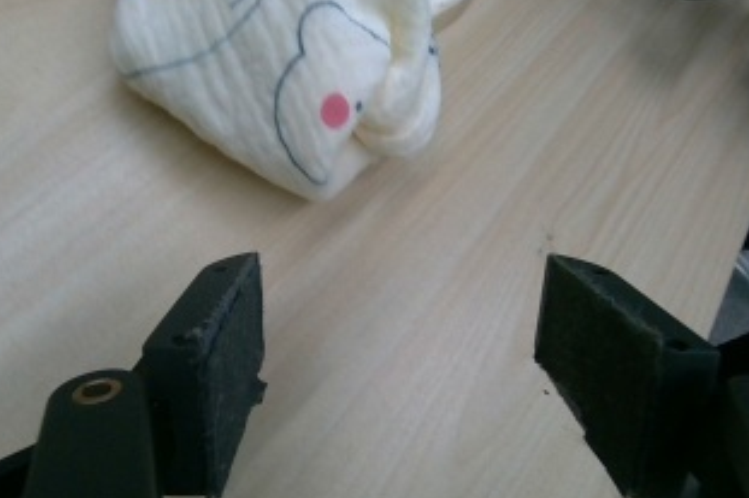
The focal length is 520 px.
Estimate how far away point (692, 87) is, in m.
0.278
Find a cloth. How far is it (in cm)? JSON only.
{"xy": [282, 58], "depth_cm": 13.4}
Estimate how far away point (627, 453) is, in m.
0.076
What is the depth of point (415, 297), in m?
0.174
